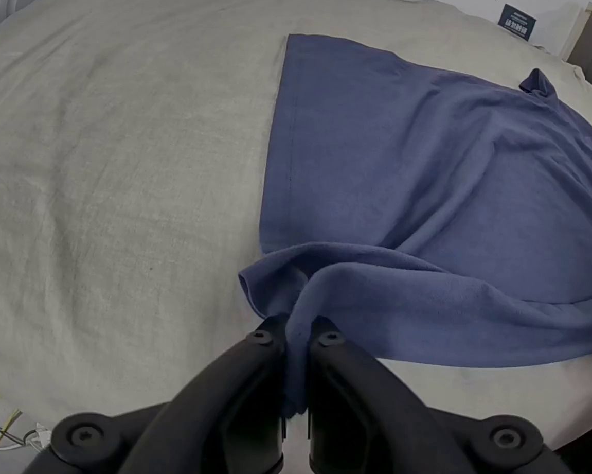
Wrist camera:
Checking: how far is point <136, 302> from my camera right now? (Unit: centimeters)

15.6

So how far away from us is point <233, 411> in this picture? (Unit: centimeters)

6.5

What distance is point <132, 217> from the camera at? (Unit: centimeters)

18.3

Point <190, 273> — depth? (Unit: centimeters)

17.1

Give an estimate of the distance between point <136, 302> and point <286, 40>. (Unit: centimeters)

36.6

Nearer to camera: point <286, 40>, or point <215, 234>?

point <215, 234>

